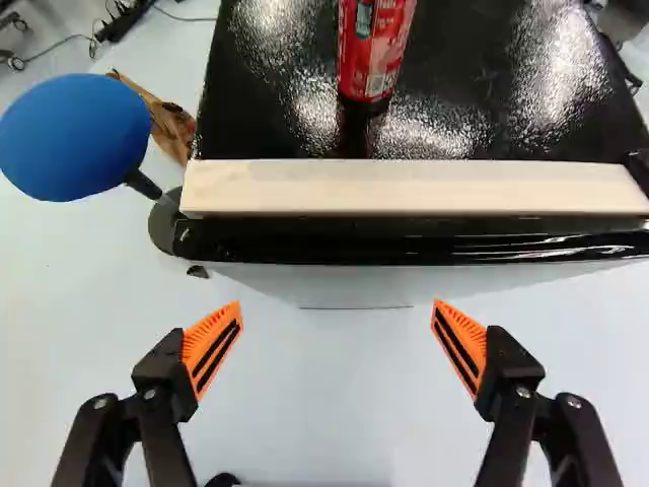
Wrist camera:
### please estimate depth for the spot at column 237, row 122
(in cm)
Approximately 22.6 centimeters.

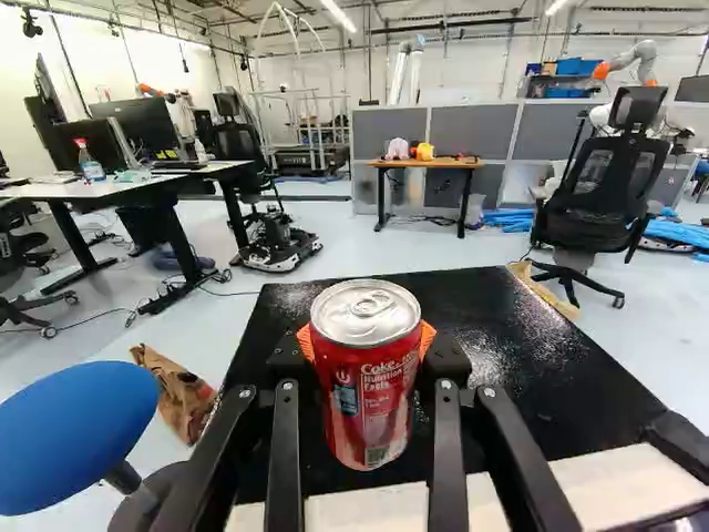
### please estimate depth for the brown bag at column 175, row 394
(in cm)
Approximately 97.2 centimeters.

